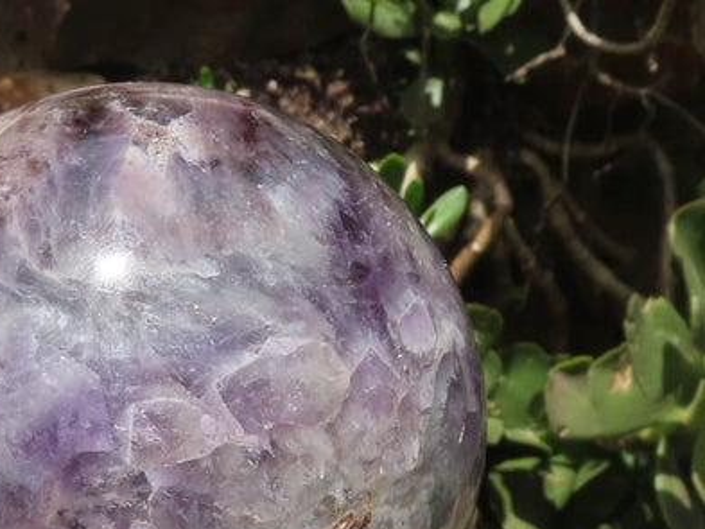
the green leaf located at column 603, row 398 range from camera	0.547 m
